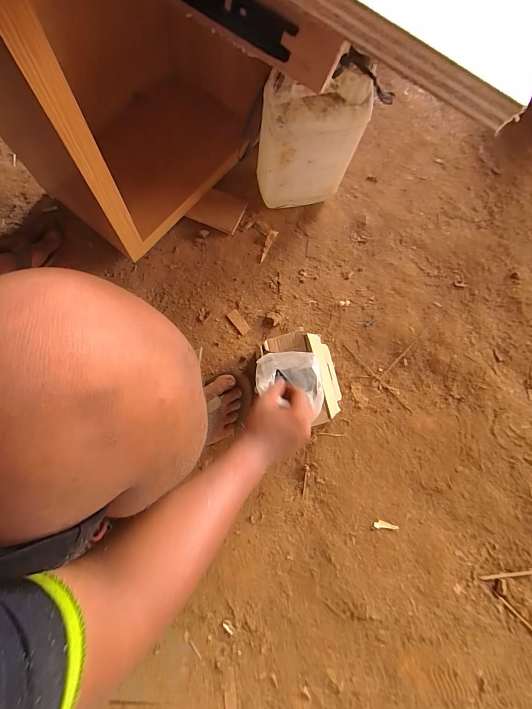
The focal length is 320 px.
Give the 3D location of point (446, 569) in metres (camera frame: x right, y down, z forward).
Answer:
(0.329, 0.391, 0.685)

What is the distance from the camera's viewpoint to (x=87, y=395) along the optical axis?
154mm

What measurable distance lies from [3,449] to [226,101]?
2.853ft

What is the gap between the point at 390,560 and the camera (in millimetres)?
674

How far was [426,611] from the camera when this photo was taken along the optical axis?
66.6 cm

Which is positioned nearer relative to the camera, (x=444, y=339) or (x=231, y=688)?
(x=231, y=688)

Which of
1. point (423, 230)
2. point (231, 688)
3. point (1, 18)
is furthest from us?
point (423, 230)

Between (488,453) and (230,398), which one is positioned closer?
(230,398)

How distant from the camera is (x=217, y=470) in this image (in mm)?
417

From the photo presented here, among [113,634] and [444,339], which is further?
[444,339]

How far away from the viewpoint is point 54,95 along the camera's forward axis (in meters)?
0.299

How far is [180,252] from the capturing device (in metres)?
0.712

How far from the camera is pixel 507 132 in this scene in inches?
33.96

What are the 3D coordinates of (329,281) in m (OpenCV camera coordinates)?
(0.141, -0.176, 0.758)

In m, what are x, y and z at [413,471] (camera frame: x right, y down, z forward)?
(0.289, 0.227, 0.710)

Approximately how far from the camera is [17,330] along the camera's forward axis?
0.460ft

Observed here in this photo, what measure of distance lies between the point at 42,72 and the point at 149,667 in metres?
0.880

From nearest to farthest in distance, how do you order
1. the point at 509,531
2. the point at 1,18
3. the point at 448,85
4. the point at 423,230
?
1. the point at 448,85
2. the point at 1,18
3. the point at 509,531
4. the point at 423,230

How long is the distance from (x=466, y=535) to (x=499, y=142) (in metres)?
0.950

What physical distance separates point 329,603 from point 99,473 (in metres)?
0.639

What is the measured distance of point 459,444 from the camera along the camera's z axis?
0.727 metres

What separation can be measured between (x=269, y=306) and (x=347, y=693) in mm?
697

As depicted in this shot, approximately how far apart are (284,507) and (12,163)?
973 mm
